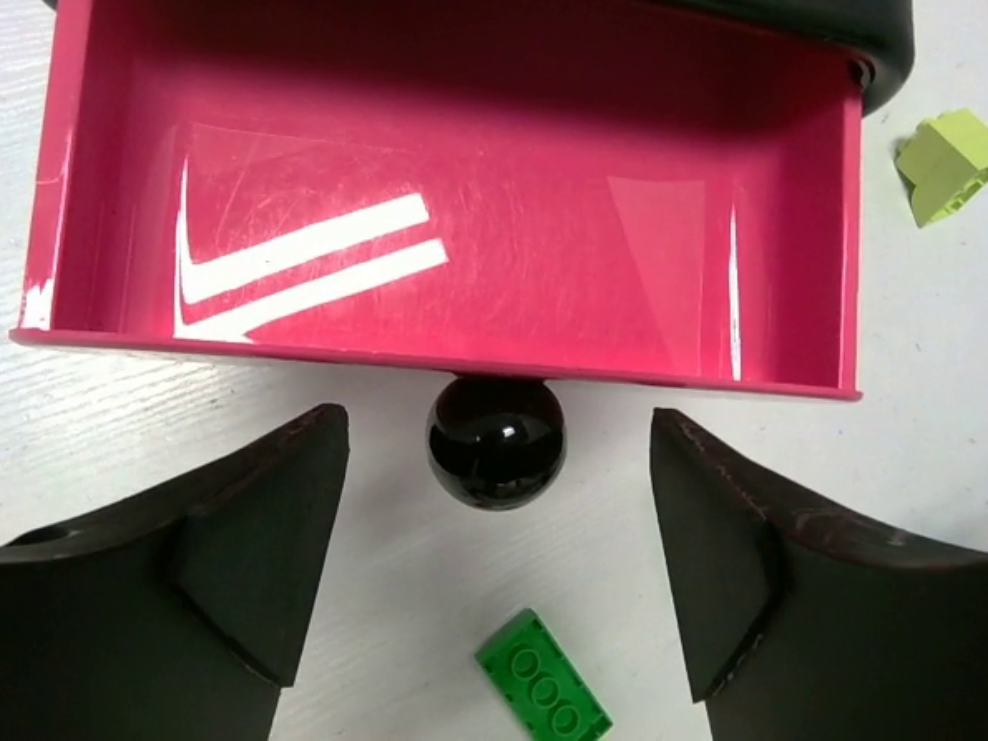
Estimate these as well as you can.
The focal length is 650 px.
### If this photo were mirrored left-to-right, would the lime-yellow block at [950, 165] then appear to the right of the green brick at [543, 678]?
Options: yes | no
no

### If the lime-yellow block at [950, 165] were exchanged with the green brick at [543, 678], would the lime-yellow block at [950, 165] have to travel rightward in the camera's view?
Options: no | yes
no

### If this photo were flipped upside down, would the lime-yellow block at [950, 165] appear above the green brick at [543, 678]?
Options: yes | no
no

